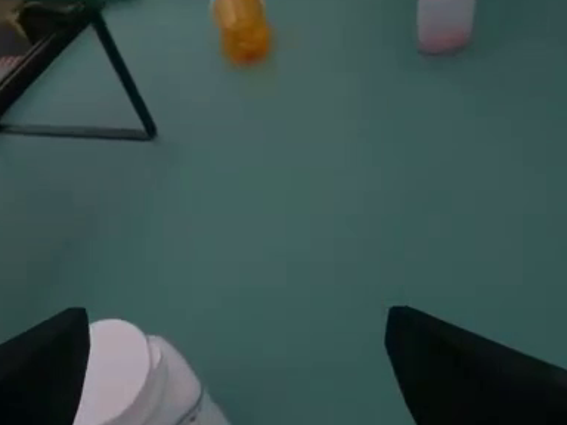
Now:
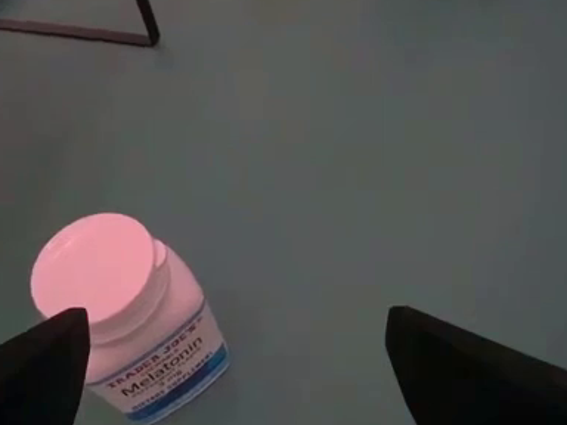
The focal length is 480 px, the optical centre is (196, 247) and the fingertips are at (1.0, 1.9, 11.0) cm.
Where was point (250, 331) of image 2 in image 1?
[254, 406]
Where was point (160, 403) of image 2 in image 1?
out of view
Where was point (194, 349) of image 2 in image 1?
out of view
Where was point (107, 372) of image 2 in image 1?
out of view
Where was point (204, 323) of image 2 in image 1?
[206, 411]
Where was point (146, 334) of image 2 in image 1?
out of view
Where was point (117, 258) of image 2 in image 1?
[116, 365]
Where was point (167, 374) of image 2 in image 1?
out of view
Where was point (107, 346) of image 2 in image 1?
out of view
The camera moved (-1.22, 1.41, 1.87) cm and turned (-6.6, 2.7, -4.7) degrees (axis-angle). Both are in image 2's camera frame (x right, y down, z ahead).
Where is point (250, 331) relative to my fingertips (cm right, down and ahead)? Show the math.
Match in image 1: (254, 406)
Lens distortion: small
With the camera's turn undone = (254, 406) rotated by (6.6, -2.7, 4.7) degrees = (219, 349)
Parallax in x = 219 − 250 = -31 px
Pixels from centre = 219 − 196 = 23 px
Depth = (focal length × move right − pixels from centre × move ahead) ÷ parallax = (480 × (-1.22) − 23 × 1.87) ÷ (-31) = (-585.6 − 43.01) ÷ (-31) = -628.61 ÷ (-31) = 20.3 cm
Right of the camera = (x − centre x) × depth ÷ focal length = (250 − 196) × 20.3 ÷ 480 = 2.3 cm
Down from the camera = (y − centre y) × depth ÷ focal length = (331 − 247) × 20.3 ÷ 480 = 3.6 cm
Offset = (right, down, depth) − fingertips = (2.3, 3.6, 20.3) − (1.0, 1.9, 11.0) = (1.3, 1.7, 9.3) cm
Between the fingers? no
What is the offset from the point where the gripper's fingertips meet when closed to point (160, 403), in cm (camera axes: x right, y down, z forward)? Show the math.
Match in image 1: out of view, so can't triangulate
Estimated depth ≈ 17.9 cm
Right of the camera = (x − centre x) × depth ÷ focal length = (160 − 196) × 17.9 ÷ 480 = -1.3 cm
Down from the camera = (y − centre y) × depth ÷ focal length = (403 − 247) × 17.9 ÷ 480 = 5.8 cm
Offset = (right, down, depth) − fingertips = (-1.3, 5.8, 17.9) − (1.0, 1.9, 11.0) = (-2.3, 3.9, 6.9) cm
Between the fingers? no
